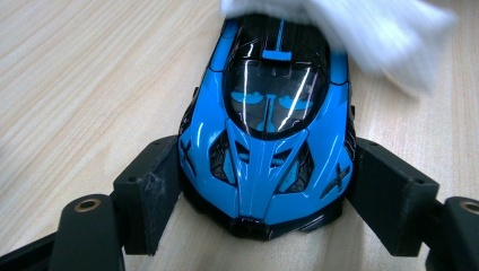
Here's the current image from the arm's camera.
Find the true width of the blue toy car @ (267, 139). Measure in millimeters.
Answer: 60
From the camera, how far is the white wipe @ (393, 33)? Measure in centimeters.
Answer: 9.3
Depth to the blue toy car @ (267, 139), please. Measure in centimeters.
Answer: 8.2
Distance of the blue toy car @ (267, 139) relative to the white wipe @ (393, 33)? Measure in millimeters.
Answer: 65
